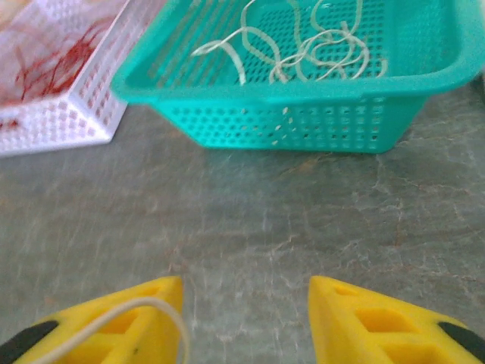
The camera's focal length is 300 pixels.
fingertip-to-teal basket seen at (430,41) lateral offset: 141 millimeters to the right
the white basket seen at (83,117) approach depth from fingertips: 264 millimeters
fingertip advance needed to reach the teal basket seen at (430,41): 180 millimeters
up-down alignment to the teal basket seen at (430,41), tool frame: 69 millimeters up
TCP lateral offset to the white basket seen at (83,117): 185 millimeters to the left
